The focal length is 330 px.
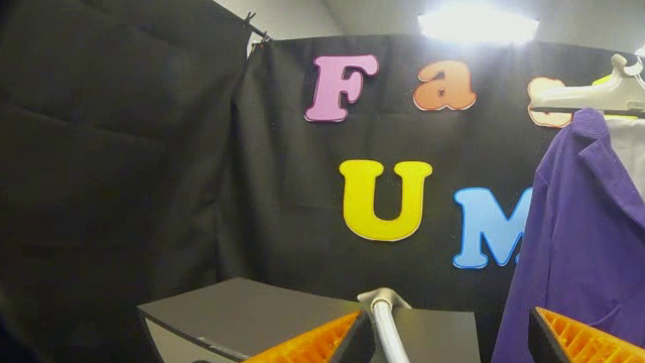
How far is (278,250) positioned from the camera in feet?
3.582

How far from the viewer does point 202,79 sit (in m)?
1.083

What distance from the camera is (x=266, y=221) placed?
3.632 ft

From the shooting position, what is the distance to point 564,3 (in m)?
1.681

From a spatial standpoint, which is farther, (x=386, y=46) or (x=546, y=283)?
(x=386, y=46)

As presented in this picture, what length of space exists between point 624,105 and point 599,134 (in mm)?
111

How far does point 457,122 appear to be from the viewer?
105.5cm

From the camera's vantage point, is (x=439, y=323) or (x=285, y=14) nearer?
(x=439, y=323)

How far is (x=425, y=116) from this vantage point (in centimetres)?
109.4

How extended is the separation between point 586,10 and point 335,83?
2290 millimetres

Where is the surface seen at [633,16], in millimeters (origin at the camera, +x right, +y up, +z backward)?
(2327, 1631, -1448)

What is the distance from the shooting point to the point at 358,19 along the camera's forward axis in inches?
103.01

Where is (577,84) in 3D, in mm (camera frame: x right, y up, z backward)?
(917, 436, -909)

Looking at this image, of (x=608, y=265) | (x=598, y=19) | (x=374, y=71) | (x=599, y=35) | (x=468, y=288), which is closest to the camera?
(x=608, y=265)

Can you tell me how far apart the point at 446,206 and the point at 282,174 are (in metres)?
0.568

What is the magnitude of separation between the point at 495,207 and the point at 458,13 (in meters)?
2.212

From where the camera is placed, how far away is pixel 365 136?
1.135 metres

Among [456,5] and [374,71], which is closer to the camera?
[374,71]

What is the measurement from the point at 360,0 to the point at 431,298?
96.84 inches

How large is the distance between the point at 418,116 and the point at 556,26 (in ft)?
7.405

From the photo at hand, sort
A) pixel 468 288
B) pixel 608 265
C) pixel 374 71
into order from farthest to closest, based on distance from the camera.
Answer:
1. pixel 374 71
2. pixel 468 288
3. pixel 608 265

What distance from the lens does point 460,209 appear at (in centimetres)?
99.5

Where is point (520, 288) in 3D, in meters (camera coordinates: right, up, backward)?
(0.295, -0.202, -0.426)
